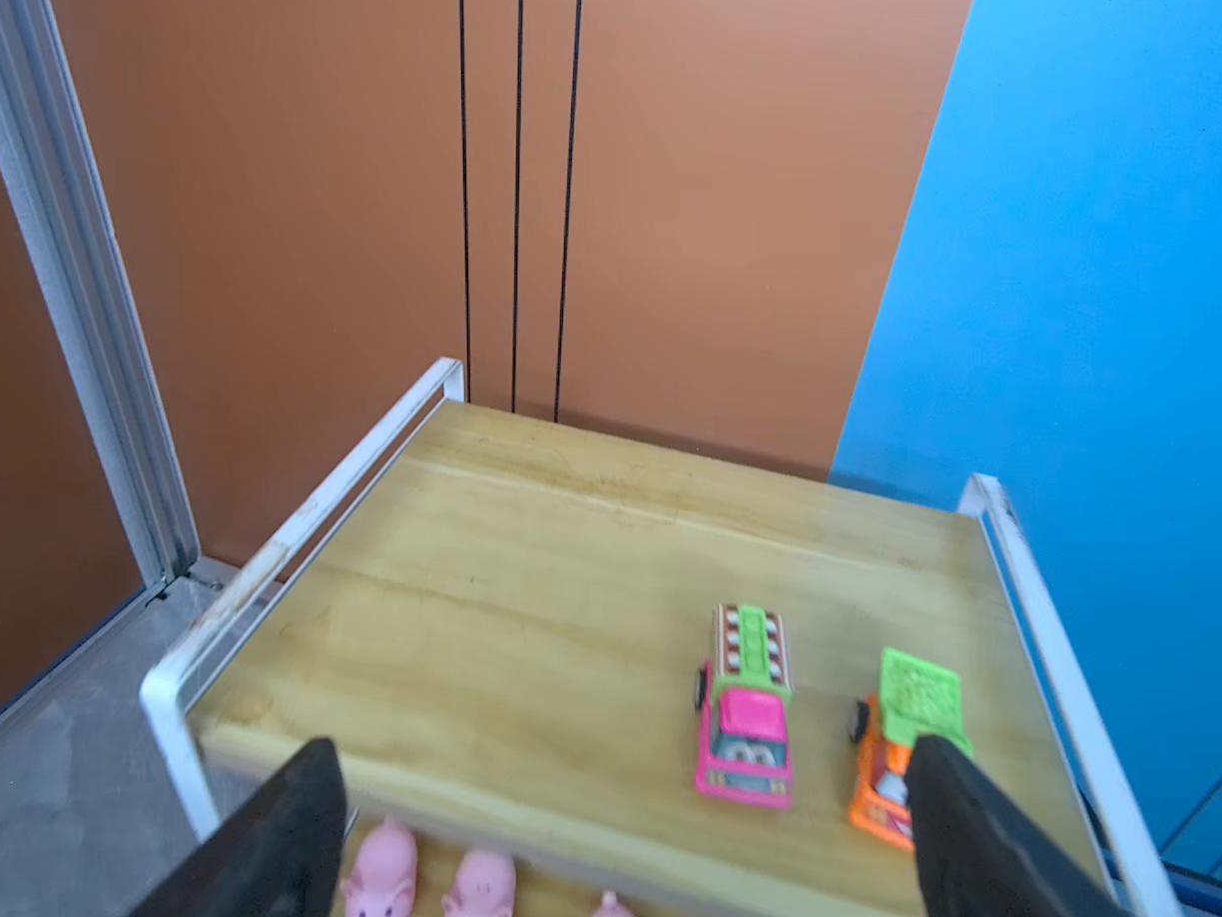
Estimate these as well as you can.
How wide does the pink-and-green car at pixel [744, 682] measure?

2.9 centimetres or so.

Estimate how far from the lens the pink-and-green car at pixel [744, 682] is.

Estimated at 20.9 centimetres.

